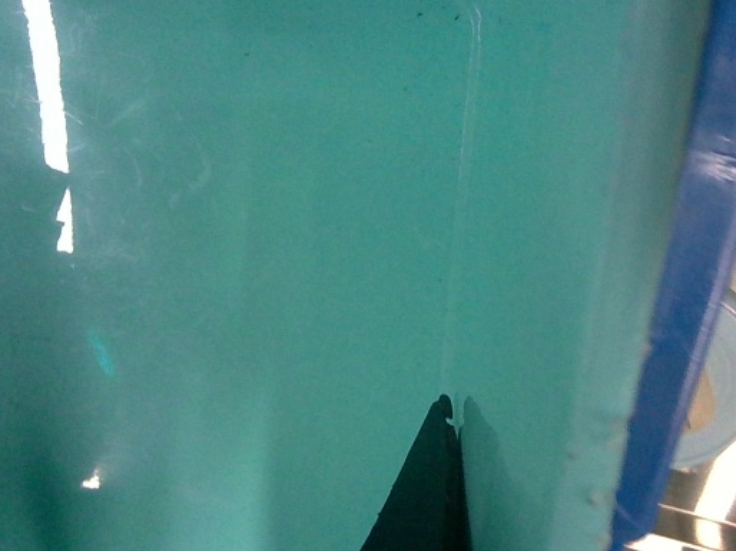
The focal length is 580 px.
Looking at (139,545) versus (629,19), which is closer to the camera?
(629,19)

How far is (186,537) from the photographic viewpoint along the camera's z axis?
6.60 inches

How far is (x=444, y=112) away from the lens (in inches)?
5.21

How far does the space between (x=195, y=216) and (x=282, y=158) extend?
2.7 cm

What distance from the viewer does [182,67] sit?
5.52 inches

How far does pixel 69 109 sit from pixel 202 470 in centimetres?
10.0

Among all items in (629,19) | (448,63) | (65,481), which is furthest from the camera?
(65,481)

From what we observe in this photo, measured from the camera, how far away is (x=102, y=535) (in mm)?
172

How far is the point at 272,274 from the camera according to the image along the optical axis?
14.8cm

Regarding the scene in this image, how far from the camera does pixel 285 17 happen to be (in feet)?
0.445

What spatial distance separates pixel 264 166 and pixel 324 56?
0.098ft

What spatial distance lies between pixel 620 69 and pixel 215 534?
0.522 ft

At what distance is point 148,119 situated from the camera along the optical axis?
144 millimetres

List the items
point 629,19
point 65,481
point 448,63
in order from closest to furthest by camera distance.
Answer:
point 629,19, point 448,63, point 65,481

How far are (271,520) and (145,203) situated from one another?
0.305 feet

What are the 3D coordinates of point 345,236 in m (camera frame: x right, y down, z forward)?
(-0.005, -0.010, 0.143)

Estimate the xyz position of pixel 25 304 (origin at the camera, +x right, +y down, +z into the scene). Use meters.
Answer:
(-0.092, 0.008, 0.160)

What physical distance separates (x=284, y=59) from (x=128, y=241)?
61 millimetres

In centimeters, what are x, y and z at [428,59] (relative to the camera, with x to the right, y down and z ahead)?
(1.4, -4.9, 13.1)

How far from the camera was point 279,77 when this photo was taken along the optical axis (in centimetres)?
13.8

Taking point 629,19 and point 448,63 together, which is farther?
point 448,63

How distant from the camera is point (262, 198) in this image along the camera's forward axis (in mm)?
144
